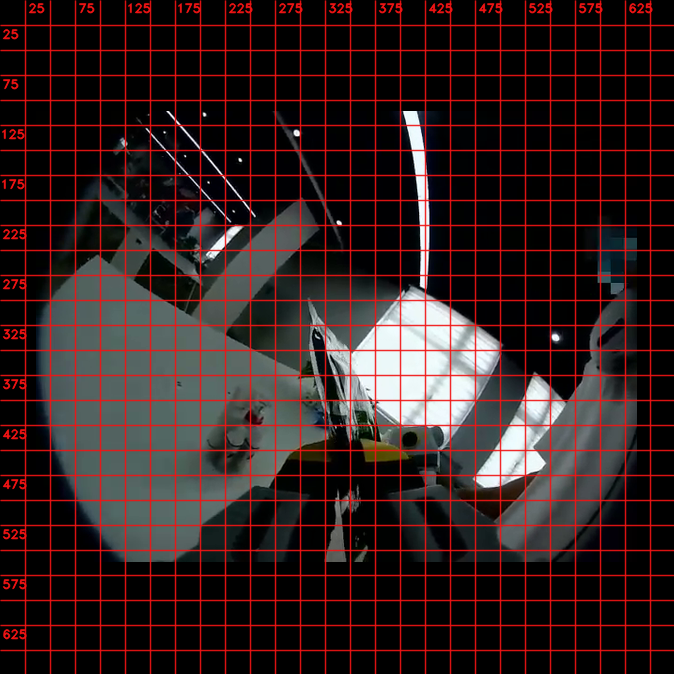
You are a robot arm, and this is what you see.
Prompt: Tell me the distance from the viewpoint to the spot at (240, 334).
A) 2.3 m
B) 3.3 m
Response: B

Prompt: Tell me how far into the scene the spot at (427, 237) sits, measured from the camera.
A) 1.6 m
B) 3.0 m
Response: A

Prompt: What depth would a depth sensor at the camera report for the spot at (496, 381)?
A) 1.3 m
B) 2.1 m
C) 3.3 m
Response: B

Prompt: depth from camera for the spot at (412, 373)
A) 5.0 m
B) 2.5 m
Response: B

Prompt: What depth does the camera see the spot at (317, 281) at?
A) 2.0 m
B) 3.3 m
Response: B

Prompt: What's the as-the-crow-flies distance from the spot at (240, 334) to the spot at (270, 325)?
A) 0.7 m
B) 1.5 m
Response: A

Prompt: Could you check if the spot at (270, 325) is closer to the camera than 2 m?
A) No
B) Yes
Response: A

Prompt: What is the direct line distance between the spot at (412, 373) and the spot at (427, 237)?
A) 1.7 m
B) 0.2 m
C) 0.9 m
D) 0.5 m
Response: A

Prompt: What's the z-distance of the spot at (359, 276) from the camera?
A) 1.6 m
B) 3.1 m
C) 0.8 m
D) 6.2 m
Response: B

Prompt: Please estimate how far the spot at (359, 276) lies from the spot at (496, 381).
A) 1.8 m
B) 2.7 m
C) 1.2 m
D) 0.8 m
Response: B

